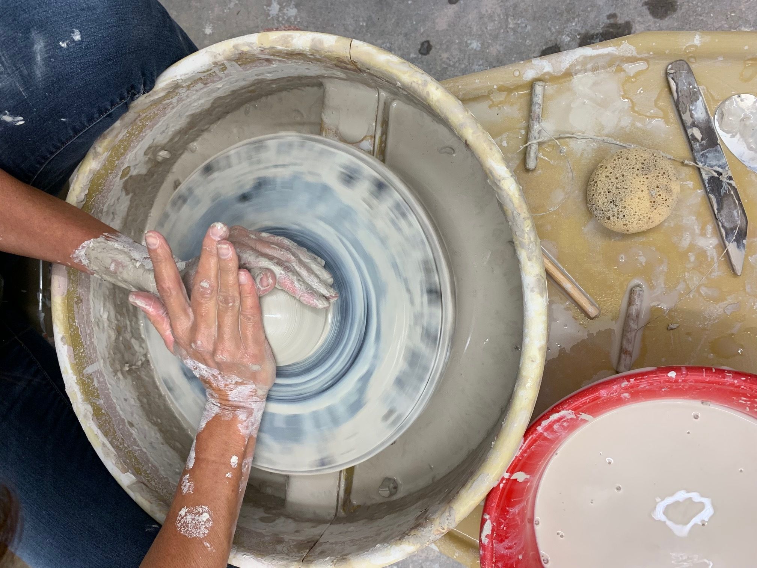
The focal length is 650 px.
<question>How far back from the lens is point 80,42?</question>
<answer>572 millimeters</answer>
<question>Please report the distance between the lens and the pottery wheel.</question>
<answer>560 millimeters</answer>
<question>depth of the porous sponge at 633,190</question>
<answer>569 millimeters</answer>
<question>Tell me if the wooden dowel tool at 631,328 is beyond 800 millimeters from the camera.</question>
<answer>no</answer>
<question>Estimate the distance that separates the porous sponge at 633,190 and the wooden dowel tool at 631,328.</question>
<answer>131 millimeters</answer>
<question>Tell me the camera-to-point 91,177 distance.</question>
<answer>592 millimeters</answer>
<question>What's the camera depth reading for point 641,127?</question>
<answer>606 millimeters</answer>
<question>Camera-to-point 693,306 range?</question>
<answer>608 millimeters</answer>
